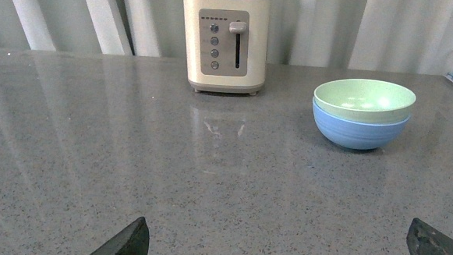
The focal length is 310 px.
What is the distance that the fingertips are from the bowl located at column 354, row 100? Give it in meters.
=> roughly 0.423m
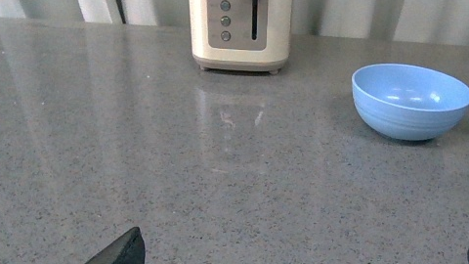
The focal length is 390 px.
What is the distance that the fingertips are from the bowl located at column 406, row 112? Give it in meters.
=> roughly 0.324m
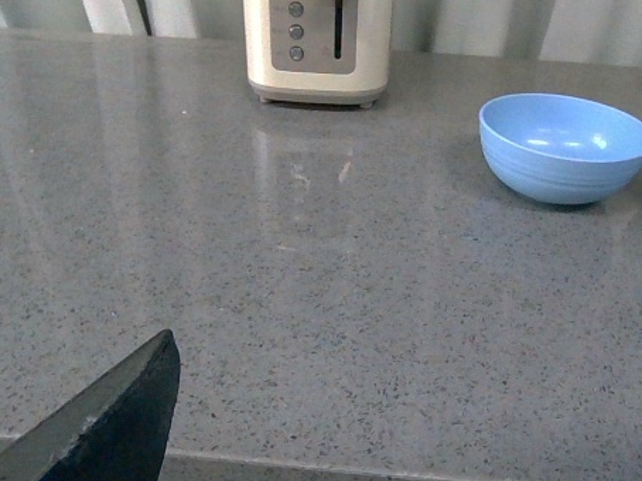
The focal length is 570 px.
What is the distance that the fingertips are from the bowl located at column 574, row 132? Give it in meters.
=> roughly 0.438m
